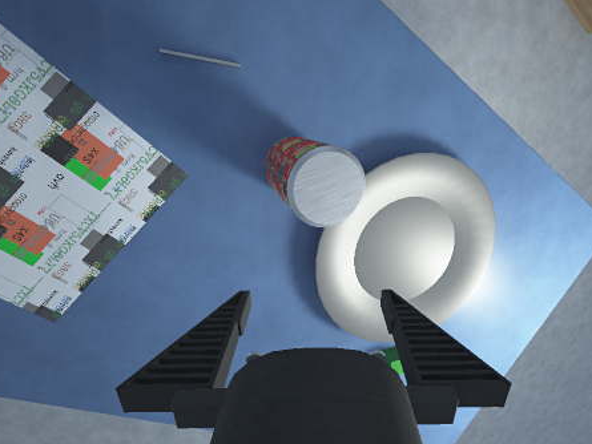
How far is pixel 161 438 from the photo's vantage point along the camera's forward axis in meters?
1.314

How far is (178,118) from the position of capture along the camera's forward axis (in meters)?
0.331

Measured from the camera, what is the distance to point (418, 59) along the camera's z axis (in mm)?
364

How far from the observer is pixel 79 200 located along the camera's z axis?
0.333m

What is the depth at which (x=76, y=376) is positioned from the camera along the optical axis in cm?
38.6

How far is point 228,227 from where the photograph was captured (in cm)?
37.4

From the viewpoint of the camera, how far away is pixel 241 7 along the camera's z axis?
31.5 cm

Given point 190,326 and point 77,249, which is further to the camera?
point 190,326

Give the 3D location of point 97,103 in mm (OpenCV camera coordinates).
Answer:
(-174, -106, 313)

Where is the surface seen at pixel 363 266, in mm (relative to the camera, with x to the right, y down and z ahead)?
(94, 59, 426)

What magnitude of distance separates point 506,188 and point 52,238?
1.810 feet

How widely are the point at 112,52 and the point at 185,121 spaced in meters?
0.077

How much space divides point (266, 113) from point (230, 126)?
0.129 ft

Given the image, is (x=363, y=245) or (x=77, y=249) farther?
(x=363, y=245)

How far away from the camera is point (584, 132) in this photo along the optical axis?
1.348m

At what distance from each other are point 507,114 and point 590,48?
436mm
